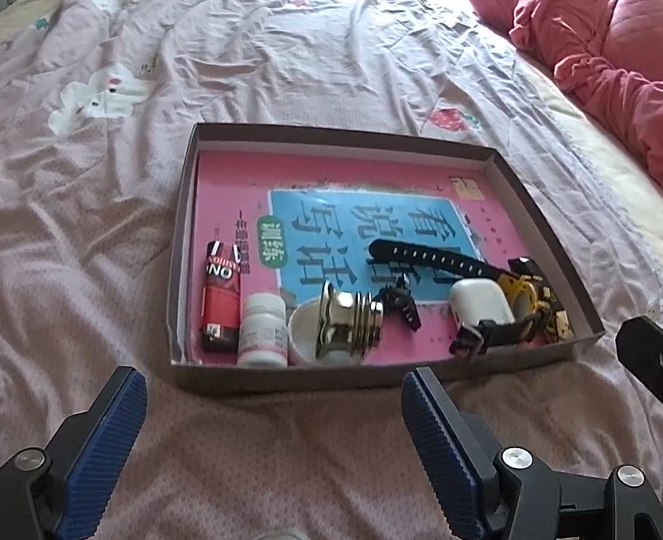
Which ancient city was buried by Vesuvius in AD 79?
Pompeii

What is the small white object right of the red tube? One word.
Bottle

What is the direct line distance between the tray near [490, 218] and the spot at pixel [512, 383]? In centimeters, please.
16.6

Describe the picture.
A shallow box holding a watch, a white bottle, a red tube and other small items sits on a wrinkled, patterned sheet, with black and blue gripper fingers in front.

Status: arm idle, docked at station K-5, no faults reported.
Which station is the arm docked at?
Station K-5

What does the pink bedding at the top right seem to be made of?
It seems to be made of soft fabric.

